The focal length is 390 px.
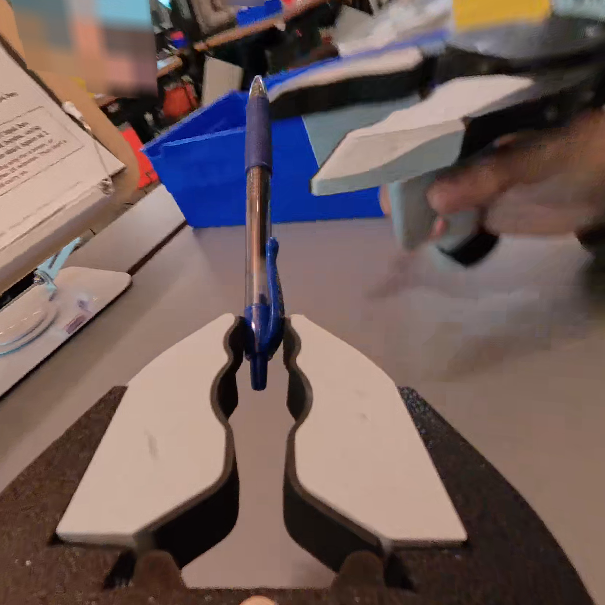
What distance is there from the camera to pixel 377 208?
39.4 centimetres

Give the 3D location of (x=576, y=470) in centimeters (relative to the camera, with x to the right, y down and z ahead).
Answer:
(11.7, 7.5, 17.6)

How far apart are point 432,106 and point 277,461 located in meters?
0.179

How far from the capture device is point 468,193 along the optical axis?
19.2 cm

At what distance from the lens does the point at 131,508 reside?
2.34 inches

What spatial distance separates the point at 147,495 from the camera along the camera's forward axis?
6.2 cm

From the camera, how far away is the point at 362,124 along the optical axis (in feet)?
0.773

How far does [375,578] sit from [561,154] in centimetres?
21.9

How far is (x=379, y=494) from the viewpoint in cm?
6.7

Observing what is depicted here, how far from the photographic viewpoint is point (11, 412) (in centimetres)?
29.7

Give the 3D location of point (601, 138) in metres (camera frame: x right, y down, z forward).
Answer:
(0.140, -0.075, 0.219)

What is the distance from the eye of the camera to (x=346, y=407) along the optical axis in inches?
3.42

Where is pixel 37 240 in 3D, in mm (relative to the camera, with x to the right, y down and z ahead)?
(-209, -46, 294)

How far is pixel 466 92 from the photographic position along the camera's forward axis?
175 mm
